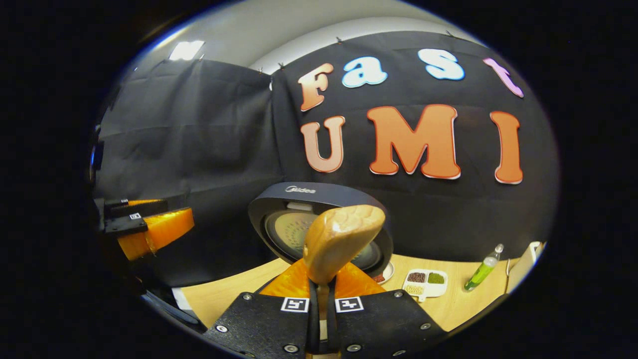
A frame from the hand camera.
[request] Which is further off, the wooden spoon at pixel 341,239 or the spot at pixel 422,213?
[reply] spot at pixel 422,213
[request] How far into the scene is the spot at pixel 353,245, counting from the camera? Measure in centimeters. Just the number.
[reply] 7.6
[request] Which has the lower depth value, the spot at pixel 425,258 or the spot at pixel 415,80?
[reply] spot at pixel 415,80
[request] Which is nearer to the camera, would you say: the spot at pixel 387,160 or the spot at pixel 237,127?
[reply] spot at pixel 387,160
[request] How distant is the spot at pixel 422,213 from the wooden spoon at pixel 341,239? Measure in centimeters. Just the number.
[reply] 57.6
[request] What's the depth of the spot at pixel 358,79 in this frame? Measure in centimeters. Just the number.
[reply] 54.0
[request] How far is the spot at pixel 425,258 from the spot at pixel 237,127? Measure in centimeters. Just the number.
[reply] 126.4
